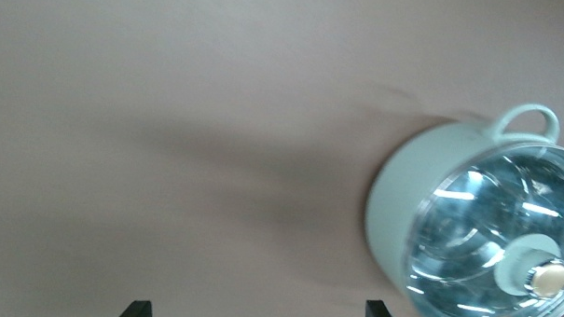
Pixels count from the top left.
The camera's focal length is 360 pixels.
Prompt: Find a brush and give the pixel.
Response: no brush in this image

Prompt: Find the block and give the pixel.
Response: not in frame

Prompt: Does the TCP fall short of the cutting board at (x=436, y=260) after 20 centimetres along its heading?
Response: cutting board not visible

